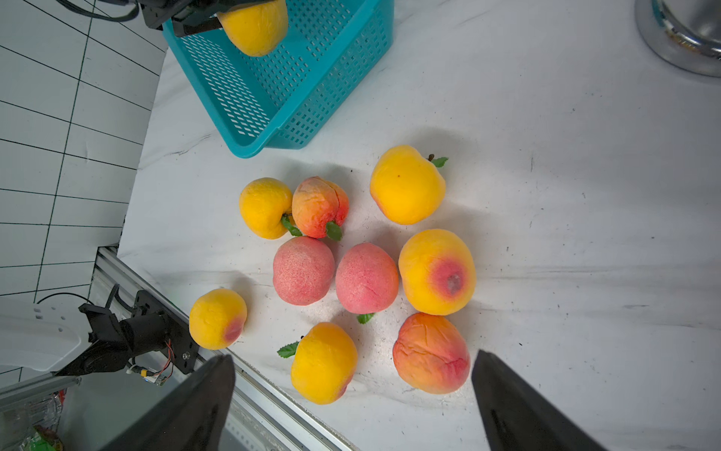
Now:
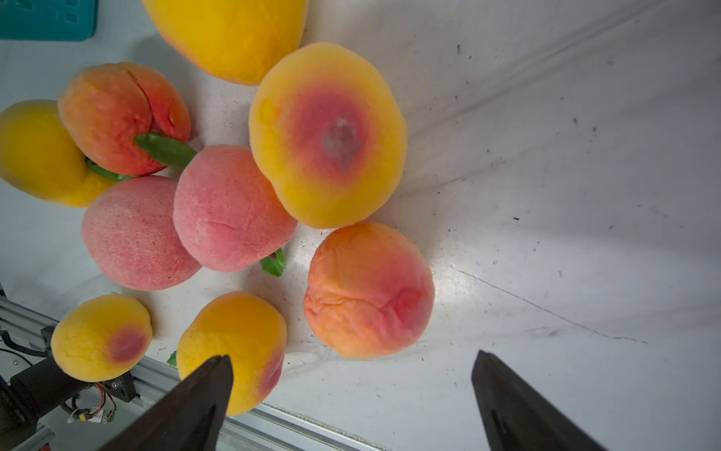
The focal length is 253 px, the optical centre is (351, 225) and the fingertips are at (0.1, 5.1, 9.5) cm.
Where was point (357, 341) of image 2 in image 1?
[430, 376]
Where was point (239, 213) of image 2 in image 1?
[380, 287]
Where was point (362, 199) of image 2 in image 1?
[450, 307]
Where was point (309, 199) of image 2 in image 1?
[428, 299]
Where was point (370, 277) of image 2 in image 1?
[445, 345]
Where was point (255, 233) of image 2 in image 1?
[383, 300]
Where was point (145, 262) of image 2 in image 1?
[305, 288]
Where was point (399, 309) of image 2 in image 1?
[456, 367]
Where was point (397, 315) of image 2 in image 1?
[454, 369]
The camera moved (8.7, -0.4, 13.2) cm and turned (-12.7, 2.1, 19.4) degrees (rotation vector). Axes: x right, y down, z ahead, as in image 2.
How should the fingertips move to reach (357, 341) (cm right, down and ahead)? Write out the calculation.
In image 1: (430, 376)
Lens distortion: small
Without the rotation = (430, 376) rotated by (12.7, -2.1, -19.4) degrees = (446, 279)
Disparity in x = 446 - 357 = 89 px
Pixels from centre = 446 - 351 = 95 px
Depth = (focal length · move right - pixels from centre · move ahead) / disparity = (253 · 8.7 - 95 · 13.2) / 89 = (2201.1 - 1254) / 89 = 947.1 / 89 = 10.6 cm
Right of the camera ≈ 0.3 cm
Down from the camera ≈ 4.6 cm
Offset = (right, down, depth) - fingertips = (0.3, 4.6, 10.6) - (0.1, 5.1, 9.5) = (0.2, -0.5, 1.1) cm
Between the fingers? maybe
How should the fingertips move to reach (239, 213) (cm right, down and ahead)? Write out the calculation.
In image 1: (380, 287)
Lens distortion: small
Without the rotation = (380, 287) rotated by (12.7, -2.1, -19.4) degrees = (379, 219)
Disparity in x = 379 - 239 = 140 px
Pixels from centre = 379 - 351 = 28 px
Depth = (focal length · move right - pixels from centre · move ahead) / disparity = (253 · 8.7 - 28 · 13.2) / 140 = (2201.1 - 369.6) / 140 = 1831.5 / 140 = 13.1 cm
Right of the camera = (x - centre x) · depth / focal length = (239 - 351) · 13.1 / 253 = -5.8 cm
Down from the camera = (y - centre y) · depth / focal length = (213 - 225) · 13.1 / 253 = -0.6 cm
Offset = (right, down, depth) - fingertips = (-5.8, -0.6, 13.1) - (0.1, 5.1, 9.5) = (-5.9, -5.7, 3.6) cm
Between the fingers? no
